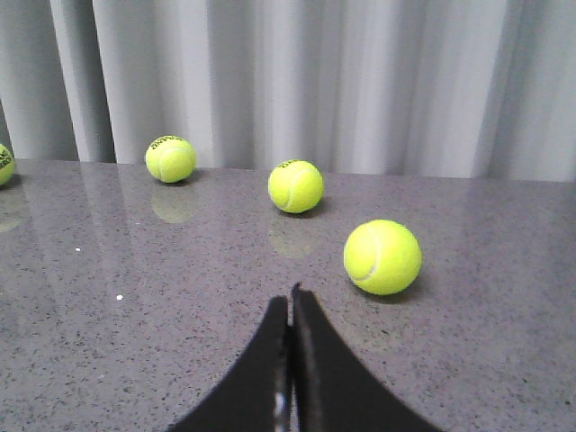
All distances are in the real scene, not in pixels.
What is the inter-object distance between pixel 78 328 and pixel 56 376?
5.1cm

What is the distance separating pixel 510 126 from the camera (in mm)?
674

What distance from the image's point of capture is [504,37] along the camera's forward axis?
1.954 ft

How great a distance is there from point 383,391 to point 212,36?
2.025ft

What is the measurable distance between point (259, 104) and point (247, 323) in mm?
415

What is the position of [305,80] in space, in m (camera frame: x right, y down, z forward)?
(0.030, -0.184, 0.653)

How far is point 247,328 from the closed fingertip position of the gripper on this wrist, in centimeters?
25.2

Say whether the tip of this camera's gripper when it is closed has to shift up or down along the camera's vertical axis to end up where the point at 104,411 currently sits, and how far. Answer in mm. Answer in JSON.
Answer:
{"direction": "down", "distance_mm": 99}

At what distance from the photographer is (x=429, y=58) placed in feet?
2.113

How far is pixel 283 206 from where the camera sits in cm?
53.7

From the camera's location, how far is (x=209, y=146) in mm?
686

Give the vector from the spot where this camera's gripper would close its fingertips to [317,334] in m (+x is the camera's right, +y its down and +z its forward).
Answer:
(0.004, -0.006, -0.026)

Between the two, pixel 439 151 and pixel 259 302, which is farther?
pixel 439 151

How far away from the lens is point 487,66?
60.9 centimetres

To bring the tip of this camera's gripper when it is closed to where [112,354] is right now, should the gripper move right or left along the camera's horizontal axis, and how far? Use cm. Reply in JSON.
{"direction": "left", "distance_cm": 13.1}

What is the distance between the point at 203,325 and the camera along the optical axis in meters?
0.359

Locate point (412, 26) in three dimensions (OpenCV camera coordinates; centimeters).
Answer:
(17.6, -24.8, 61.8)

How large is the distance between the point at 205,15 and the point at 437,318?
48.1cm

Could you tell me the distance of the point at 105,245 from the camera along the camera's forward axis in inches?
18.84

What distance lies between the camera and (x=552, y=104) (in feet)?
2.094

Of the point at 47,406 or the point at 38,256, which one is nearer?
the point at 47,406

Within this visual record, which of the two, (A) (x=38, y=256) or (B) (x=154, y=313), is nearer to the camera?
(B) (x=154, y=313)

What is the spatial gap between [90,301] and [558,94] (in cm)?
65.1

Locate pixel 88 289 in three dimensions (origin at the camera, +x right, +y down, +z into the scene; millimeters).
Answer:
(-178, 76, 405)

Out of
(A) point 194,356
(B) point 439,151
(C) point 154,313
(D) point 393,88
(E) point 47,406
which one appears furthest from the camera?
(B) point 439,151

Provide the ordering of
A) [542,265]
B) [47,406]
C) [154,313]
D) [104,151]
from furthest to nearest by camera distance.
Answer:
[104,151], [542,265], [154,313], [47,406]

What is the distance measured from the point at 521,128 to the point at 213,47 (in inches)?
18.41
